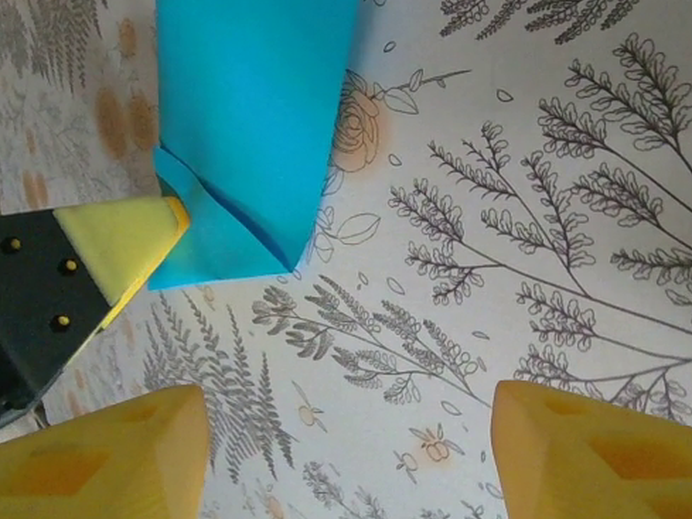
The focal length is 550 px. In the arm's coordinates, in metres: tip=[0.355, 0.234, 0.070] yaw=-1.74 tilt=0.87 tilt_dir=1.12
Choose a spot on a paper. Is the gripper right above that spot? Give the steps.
Paper: at (248, 72)
Where the gripper would land: (527, 312)
Gap right in the picture ~ -0.091 m
Gap up in the picture ~ 0.056 m
Picture right, in the arm's axes = (cos(yaw), sin(yaw)) = (cos(-1.74), sin(-1.74)) = (-0.168, -0.986)
Picture up, in the arm's axes = (-sin(yaw), cos(yaw)) = (0.986, -0.168)
Move = gap right * picture right + gap up * picture up = -0.091 * (-0.168, -0.986) + 0.056 * (0.986, -0.168) = (0.071, 0.080) m
Target = tip + move = (0.355, 0.234) + (0.071, 0.080) = (0.426, 0.314) m
Length of the move = sqrt(0.071**2 + 0.080**2) = 0.107 m
Lined up (within 0.02 m)? 0.107 >= 0.02, so no
